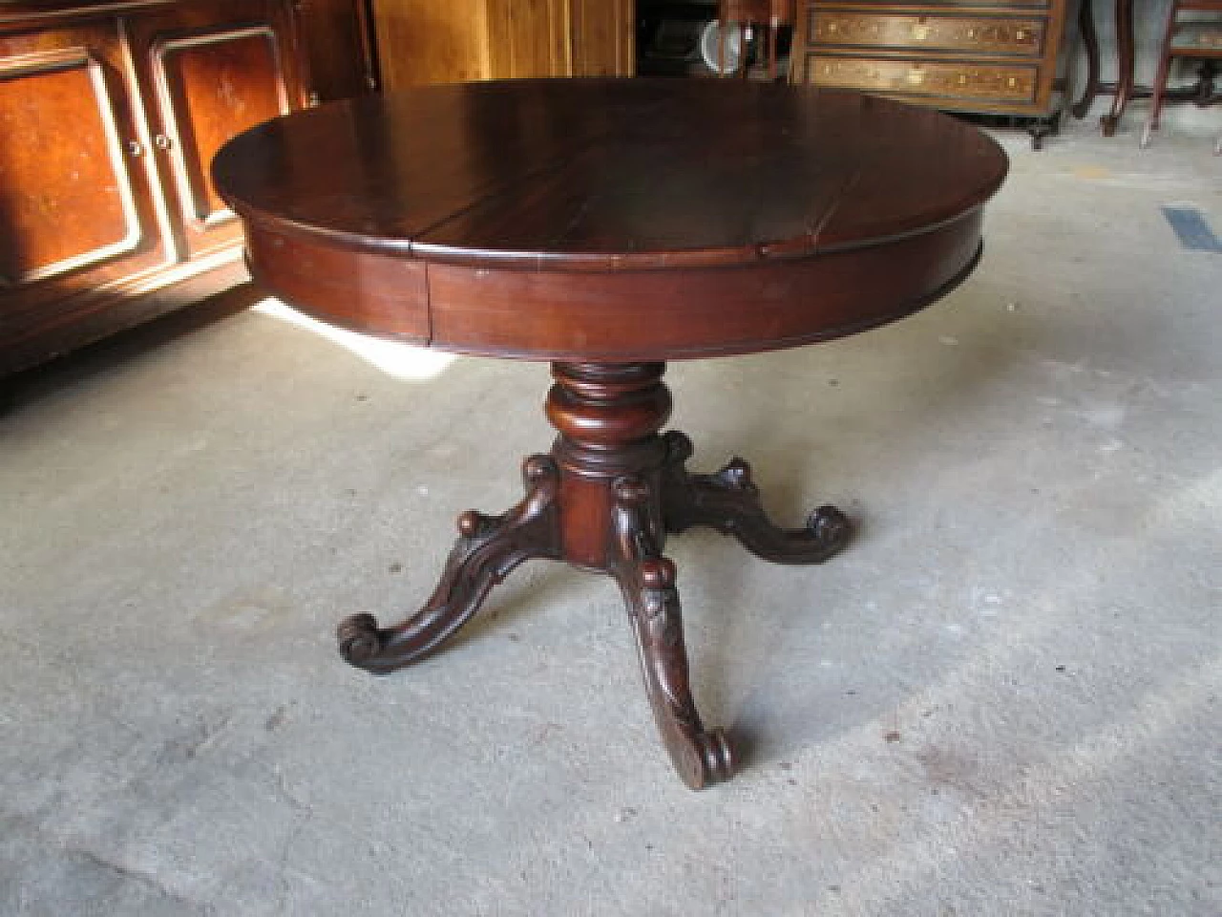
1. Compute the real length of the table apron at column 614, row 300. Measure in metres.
Roughly 0.898 metres at its longest.
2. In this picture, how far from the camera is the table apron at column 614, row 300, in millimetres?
Approximately 2006 millimetres.
